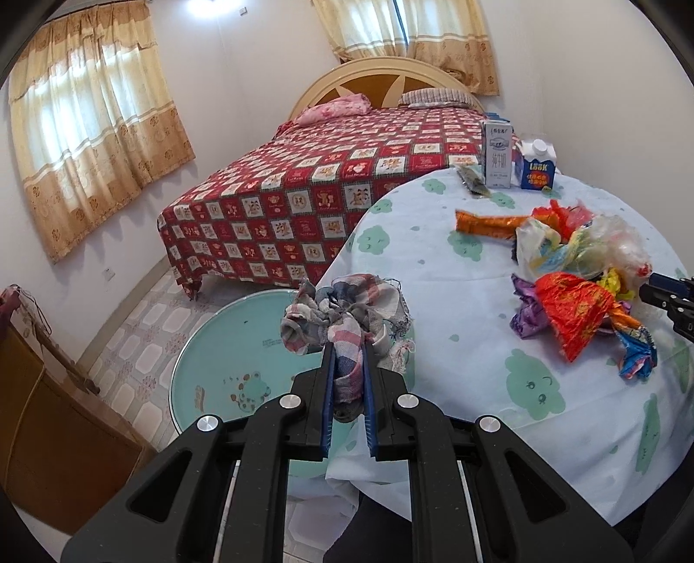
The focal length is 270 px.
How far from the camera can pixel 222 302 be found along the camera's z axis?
135.8 centimetres

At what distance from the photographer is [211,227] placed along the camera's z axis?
1003 millimetres

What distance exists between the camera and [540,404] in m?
0.143

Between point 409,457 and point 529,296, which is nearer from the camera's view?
point 409,457

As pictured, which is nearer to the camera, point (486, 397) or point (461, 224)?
point (486, 397)

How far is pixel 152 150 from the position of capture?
59.58 inches

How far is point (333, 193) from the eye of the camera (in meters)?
0.743

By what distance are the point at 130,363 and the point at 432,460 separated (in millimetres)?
1731

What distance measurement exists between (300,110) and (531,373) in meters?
2.904

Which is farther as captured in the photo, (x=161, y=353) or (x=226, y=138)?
(x=226, y=138)

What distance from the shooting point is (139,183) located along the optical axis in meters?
1.451

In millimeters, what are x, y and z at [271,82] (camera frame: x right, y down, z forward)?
(-810, -2176, 2171)

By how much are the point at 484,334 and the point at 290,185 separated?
2.364 ft

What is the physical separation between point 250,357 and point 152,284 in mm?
1975

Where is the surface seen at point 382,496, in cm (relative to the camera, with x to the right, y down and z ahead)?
(2.6, 15.6, 15.1)

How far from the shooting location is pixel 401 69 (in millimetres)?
1816

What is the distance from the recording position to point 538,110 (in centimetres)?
162.9

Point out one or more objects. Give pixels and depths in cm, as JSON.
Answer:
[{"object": "pale blue desk cloth", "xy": [456, 303], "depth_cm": 23.9}, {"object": "crumpled red-and-orange foil wrapper", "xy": [573, 312], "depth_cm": 14.7}]
